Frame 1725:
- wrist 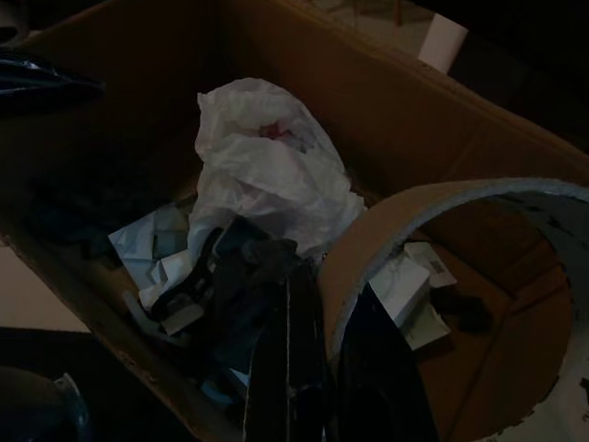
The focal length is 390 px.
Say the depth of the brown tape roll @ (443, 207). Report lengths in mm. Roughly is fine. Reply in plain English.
Roughly 72 millimeters.
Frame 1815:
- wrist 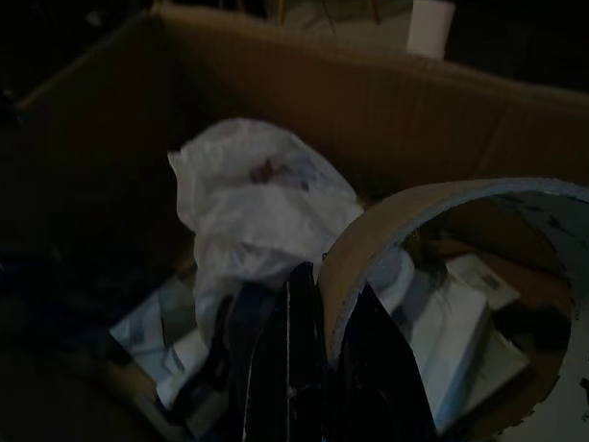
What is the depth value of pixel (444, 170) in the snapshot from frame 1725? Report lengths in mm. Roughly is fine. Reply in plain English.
Pixel (444, 170) in the snapshot from frame 1725 sits about 368 millimeters away.
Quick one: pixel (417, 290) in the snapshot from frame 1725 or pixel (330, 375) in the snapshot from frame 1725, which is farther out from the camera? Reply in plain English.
Pixel (417, 290) in the snapshot from frame 1725.
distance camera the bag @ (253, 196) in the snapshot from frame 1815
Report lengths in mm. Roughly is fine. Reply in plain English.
It's roughly 305 millimeters from the lens.
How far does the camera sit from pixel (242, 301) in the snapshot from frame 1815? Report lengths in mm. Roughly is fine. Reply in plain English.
The depth is 299 millimeters.
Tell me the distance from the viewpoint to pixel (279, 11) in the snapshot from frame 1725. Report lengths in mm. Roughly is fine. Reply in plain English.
Looks like 377 millimeters.
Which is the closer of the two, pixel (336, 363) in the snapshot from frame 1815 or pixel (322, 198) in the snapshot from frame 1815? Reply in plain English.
The nearer one is pixel (336, 363) in the snapshot from frame 1815.
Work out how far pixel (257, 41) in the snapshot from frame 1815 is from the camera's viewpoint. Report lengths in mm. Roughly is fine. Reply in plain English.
The camera is 323 millimeters from pixel (257, 41) in the snapshot from frame 1815.
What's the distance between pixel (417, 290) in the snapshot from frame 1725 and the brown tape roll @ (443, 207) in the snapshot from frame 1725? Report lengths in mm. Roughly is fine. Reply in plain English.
Around 308 millimeters, point to point.
